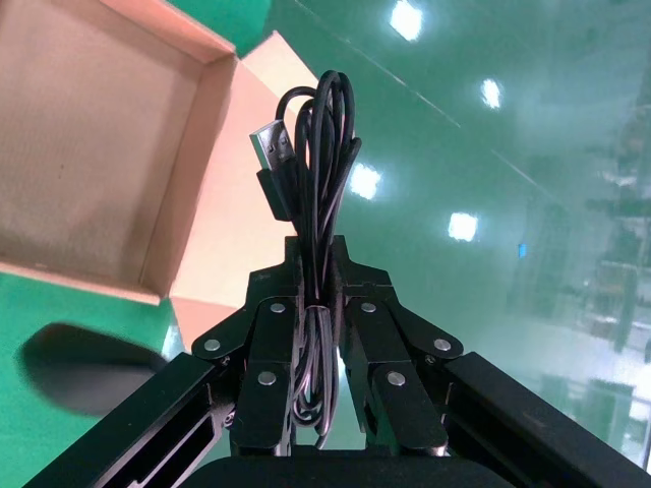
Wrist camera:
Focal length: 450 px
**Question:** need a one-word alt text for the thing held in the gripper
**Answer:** Cable

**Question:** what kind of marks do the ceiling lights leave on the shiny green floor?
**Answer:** bright white reflections

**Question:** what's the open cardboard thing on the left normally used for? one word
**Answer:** Packaging

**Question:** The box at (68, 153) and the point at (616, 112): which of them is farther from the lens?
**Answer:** In this photo, of the box at (68, 153) and the point at (616, 112), the more distant one is the point at (616, 112).

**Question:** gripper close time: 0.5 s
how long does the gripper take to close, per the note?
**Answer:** 0.5 s

